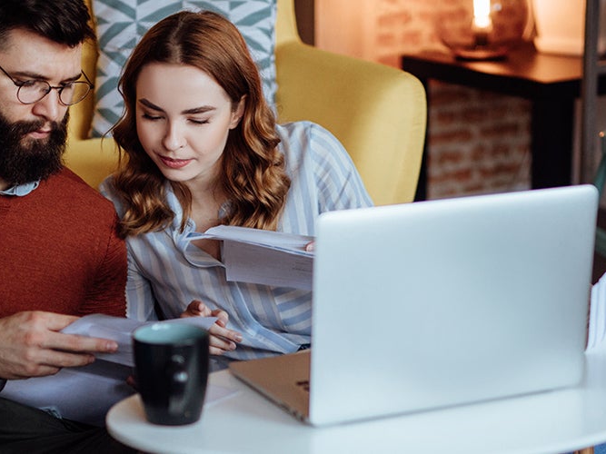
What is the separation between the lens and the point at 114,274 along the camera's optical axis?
5.68ft

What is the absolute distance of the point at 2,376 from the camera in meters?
1.36

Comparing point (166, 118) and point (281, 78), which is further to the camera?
point (281, 78)

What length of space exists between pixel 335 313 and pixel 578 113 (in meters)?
3.18

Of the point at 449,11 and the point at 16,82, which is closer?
the point at 16,82

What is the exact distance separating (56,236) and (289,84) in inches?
51.9

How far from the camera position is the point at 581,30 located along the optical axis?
361 centimetres

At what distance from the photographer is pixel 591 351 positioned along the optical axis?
131cm

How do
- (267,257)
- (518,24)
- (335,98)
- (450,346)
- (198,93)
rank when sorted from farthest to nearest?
(518,24) → (335,98) → (198,93) → (267,257) → (450,346)

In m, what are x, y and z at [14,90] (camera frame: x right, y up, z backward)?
(-0.35, 0.17, -1.60)

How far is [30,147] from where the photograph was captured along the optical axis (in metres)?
1.61

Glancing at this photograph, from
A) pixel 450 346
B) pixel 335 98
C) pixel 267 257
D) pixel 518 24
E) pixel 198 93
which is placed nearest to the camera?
pixel 450 346

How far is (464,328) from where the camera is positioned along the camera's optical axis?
110 centimetres

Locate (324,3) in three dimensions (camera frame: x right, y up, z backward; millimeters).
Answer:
(59, 601, -3493)

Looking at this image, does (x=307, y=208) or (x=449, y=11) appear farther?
(x=449, y=11)

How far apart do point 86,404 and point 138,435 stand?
18.7 inches

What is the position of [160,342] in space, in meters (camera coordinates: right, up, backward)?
(-0.12, -0.09, -1.07)

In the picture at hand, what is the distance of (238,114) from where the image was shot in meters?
1.77

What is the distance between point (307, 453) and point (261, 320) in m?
0.65

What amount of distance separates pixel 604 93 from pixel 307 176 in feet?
5.68

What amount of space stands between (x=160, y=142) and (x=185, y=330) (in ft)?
1.97

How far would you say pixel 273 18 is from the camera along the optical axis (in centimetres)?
291

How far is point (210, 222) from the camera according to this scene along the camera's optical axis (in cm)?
175
